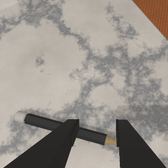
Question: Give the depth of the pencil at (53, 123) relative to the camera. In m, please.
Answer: 0.180

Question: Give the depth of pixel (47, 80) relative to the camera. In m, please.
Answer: 0.204

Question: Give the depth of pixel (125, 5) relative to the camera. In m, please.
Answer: 0.227

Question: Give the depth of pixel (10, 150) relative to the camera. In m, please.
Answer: 0.185

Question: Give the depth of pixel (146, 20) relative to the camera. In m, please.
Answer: 0.217

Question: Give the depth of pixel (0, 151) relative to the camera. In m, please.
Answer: 0.186

